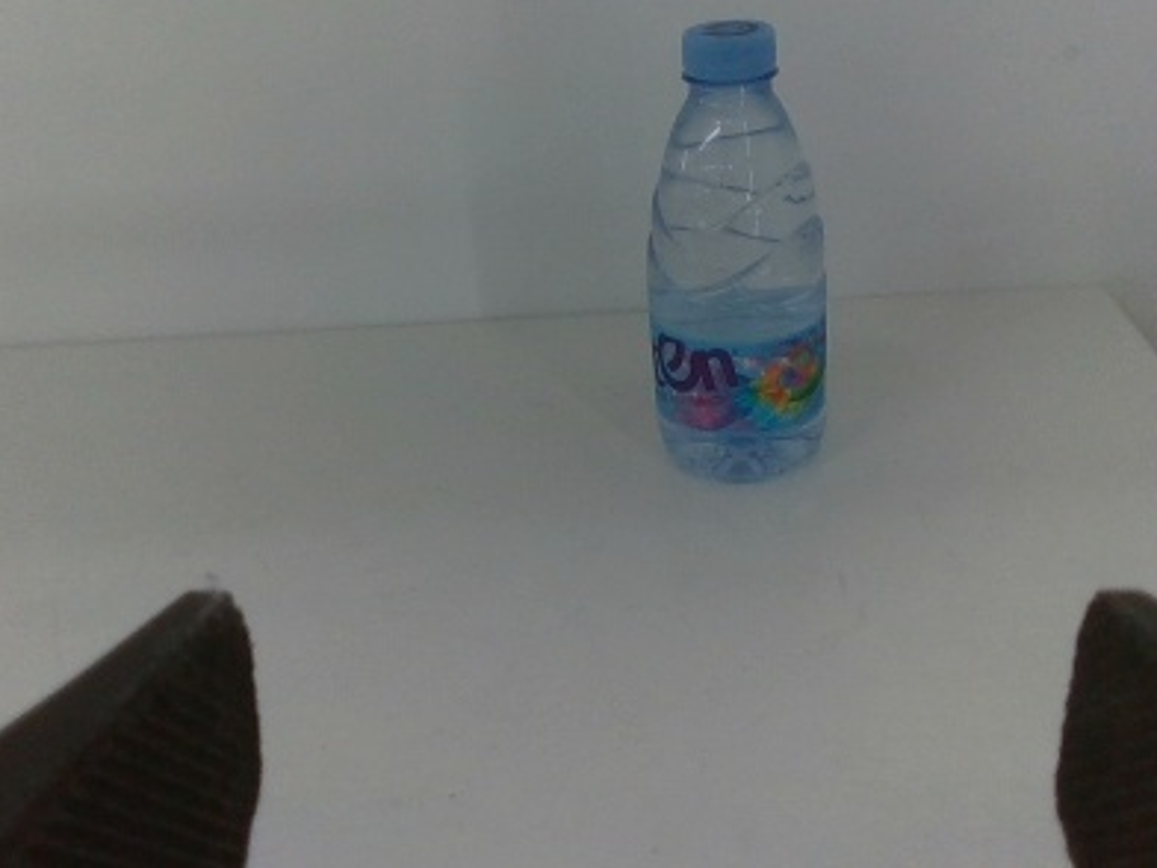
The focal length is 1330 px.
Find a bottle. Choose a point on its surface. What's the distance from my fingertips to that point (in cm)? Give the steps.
Where the fingertips would meet: at (664, 691), depth ≈ 11.9 cm
Bottle: at (739, 234), depth ≈ 46.3 cm
Forward = object depth - fingertip depth = 46.3 - 11.9 = 34.4 cm
Right of the fingertips ≈ 4.5 cm
Down from the fingertips ≈ -6.7 cm
Distance = √(forward² + right² + down²) = √(34.4² + 4.5² + (-6.7)²) = 35.3 cm
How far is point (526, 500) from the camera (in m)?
0.513
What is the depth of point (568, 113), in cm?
61.3
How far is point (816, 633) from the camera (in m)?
0.429
